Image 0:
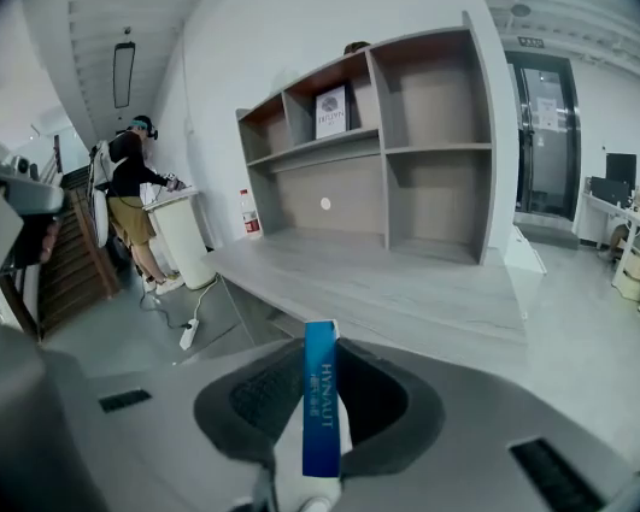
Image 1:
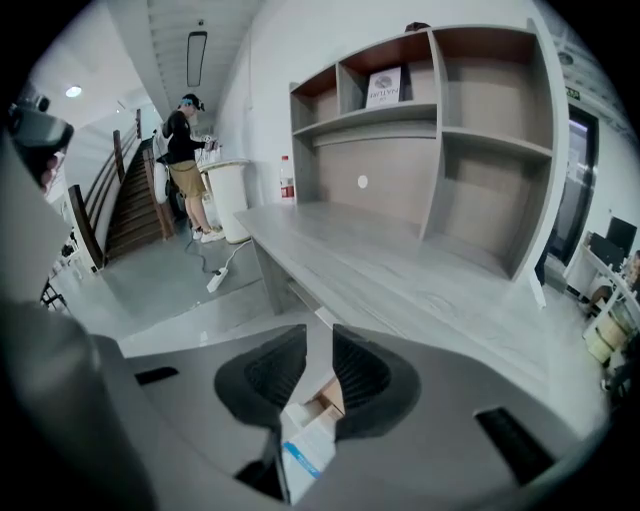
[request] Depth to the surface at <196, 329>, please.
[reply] 72.3 cm
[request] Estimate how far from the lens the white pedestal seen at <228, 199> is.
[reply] 120.7 cm
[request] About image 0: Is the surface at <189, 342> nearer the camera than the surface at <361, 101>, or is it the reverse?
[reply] the surface at <361, 101>
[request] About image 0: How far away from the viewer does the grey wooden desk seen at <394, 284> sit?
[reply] 35.8 cm
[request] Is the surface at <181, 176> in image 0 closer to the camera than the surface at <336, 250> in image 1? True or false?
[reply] false
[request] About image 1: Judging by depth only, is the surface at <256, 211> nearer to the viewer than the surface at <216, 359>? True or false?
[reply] false
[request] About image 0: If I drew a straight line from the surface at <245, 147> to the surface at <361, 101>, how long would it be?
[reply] 53.2 cm
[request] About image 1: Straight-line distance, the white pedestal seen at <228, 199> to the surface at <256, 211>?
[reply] 82.7 cm
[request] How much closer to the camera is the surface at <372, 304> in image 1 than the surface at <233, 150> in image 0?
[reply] 77.3 cm
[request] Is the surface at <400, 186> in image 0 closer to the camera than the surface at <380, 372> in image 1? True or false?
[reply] false
